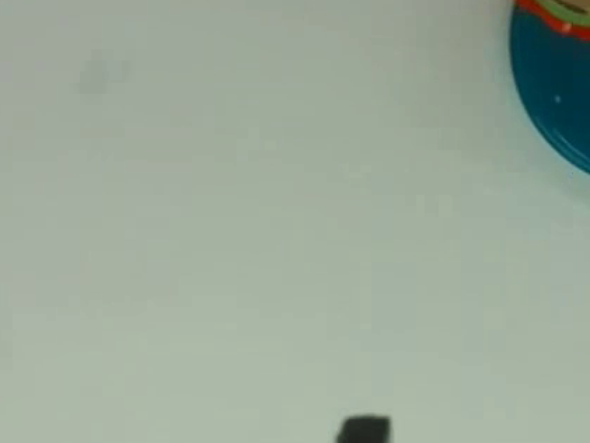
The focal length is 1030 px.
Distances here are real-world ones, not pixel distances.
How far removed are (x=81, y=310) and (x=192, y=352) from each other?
0.045 metres

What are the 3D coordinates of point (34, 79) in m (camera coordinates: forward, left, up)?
(0.399, 0.092, 0.050)

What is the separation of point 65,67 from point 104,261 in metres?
0.070

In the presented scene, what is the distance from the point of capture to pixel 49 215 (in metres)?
0.402

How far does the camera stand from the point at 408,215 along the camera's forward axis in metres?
0.362

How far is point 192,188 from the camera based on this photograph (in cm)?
38.5

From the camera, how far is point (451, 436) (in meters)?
0.364

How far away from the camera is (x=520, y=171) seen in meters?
0.349

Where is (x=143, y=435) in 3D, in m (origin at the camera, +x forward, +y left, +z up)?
(0.400, 0.057, -0.082)

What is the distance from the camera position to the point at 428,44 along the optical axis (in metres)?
0.356

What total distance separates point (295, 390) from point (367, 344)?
33 mm

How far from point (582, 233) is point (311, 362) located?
109 mm

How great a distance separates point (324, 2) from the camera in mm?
365

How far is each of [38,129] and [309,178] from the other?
0.336 feet

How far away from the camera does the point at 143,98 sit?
15.26 inches

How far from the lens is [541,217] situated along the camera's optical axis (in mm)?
348

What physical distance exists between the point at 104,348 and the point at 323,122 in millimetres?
120

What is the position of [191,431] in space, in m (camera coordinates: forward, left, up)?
(0.394, 0.038, -0.079)
